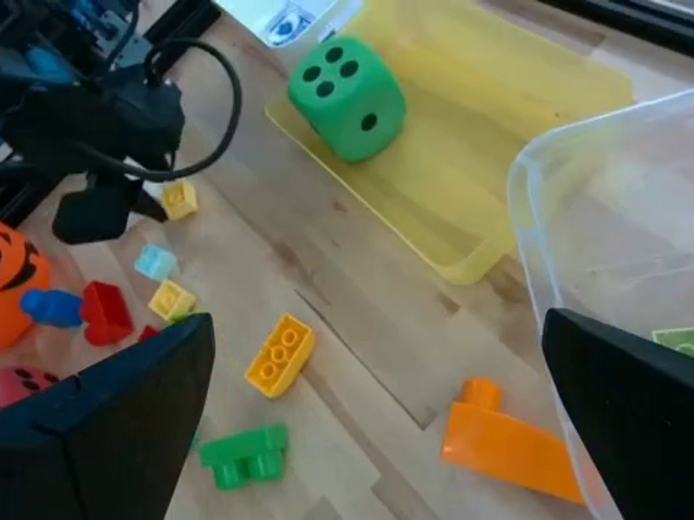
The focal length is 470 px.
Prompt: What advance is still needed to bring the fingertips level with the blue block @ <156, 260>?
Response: 14.0 inches

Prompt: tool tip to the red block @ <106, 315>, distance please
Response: 17.2 inches

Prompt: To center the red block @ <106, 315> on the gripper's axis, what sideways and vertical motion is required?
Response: Left: 9.8 inches, down: 6.4 inches

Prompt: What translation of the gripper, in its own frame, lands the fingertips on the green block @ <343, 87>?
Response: Left: 0.5 inches, up: 2.0 inches, forward: 12.5 inches

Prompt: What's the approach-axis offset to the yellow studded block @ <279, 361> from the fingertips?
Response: 9.2 inches

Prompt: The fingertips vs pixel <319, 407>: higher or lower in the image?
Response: Higher

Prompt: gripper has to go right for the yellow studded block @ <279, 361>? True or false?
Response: False

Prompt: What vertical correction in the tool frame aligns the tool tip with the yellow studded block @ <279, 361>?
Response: Down: 6.3 inches

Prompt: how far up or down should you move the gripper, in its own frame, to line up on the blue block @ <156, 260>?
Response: Down: 4.6 inches

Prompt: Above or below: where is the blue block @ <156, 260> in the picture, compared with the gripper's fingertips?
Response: Above

